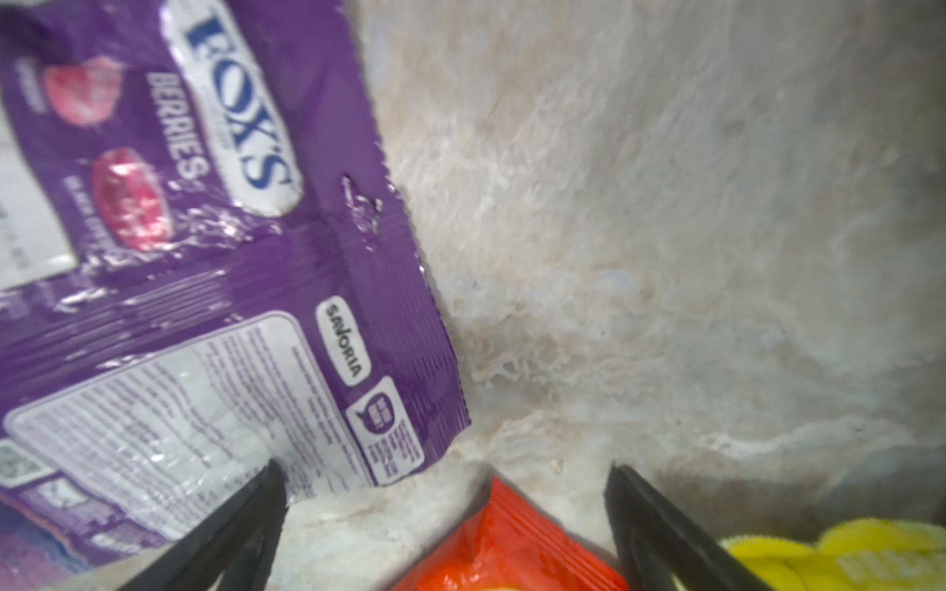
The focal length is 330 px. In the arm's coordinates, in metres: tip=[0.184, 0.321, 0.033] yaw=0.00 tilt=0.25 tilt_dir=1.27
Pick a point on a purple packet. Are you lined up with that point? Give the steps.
Purple packet: pixel (221, 333)
Spot straight below the gripper: (441, 453)
Gap right in the picture ~ -0.050 m
Gap up in the picture ~ 0.046 m
Picture right, in the arm's axes = (cos(yaw), sin(yaw)) = (cos(0.00), sin(0.00)) = (1.000, 0.000)
Picture up, in the arm's axes = (-sin(yaw), cos(yaw)) = (0.000, 1.000)
Move = gap right * picture right + gap up * picture up = -0.050 * (1.000, 0.000) + 0.046 * (0.000, 1.000) = (-0.050, 0.046) m
New position = tip + move = (0.184, 0.321) + (-0.050, 0.046) = (0.134, 0.367) m
Length of the move = sqrt((-0.050)**2 + 0.046**2) = 0.068 m
Lined up (within 0.02 m)? 0.068 >= 0.02, so no
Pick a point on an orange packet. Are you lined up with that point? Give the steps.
Orange packet: pixel (507, 550)
Spot straight below the gripper: (441, 453)
Gap right in the picture ~ 0.022 m
Gap up in the picture ~ -0.032 m
Picture right, in the arm's axes = (cos(yaw), sin(yaw)) = (cos(0.00), sin(0.00)) = (1.000, 0.000)
Picture up, in the arm's axes = (-sin(yaw), cos(yaw)) = (0.000, 1.000)
Move = gap right * picture right + gap up * picture up = 0.022 * (1.000, 0.000) + (-0.032) * (0.000, 1.000) = (0.022, -0.032) m
New position = tip + move = (0.184, 0.321) + (0.022, -0.032) = (0.206, 0.289) m
Length of the move = sqrt(0.022**2 + (-0.032)**2) = 0.039 m
Lined up (within 0.02 m)? 0.039 >= 0.02, so no
